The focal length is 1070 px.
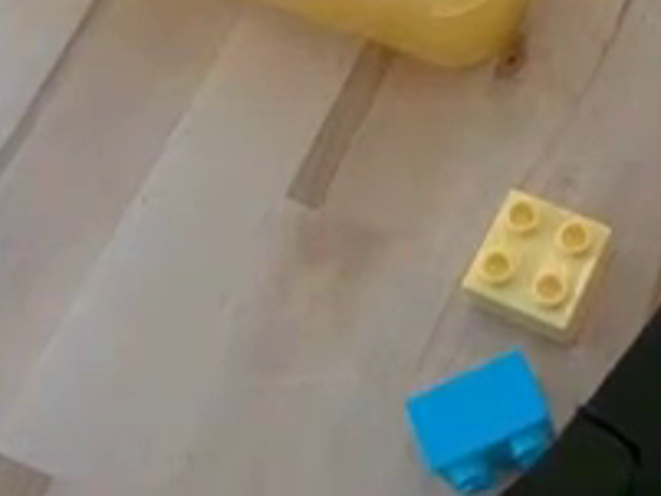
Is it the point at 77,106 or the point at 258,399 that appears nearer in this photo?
the point at 258,399

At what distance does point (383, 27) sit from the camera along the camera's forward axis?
33.1cm

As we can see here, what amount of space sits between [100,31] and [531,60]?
14.5 centimetres

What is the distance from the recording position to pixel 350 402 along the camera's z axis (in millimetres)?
315

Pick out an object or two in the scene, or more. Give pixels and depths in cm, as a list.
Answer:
- blue block [478,418]: 27.0 cm
- yellow block [540,257]: 29.3 cm

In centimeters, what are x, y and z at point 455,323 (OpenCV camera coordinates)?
(3.6, 2.2, 31.3)

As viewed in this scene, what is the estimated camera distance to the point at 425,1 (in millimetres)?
296

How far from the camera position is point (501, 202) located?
12.67 inches

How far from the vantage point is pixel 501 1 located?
1.009 feet

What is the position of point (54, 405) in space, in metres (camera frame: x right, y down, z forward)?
(-0.074, 0.043, 0.338)

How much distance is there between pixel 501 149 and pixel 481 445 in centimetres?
10.0

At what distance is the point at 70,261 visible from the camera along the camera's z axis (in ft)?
1.157

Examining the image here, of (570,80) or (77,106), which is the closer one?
(570,80)

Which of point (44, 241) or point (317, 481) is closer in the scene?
point (317, 481)

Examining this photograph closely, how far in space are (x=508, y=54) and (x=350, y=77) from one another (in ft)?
0.168

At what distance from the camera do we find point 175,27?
373 millimetres

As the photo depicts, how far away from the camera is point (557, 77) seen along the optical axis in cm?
33.1

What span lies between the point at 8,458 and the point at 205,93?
0.119 meters
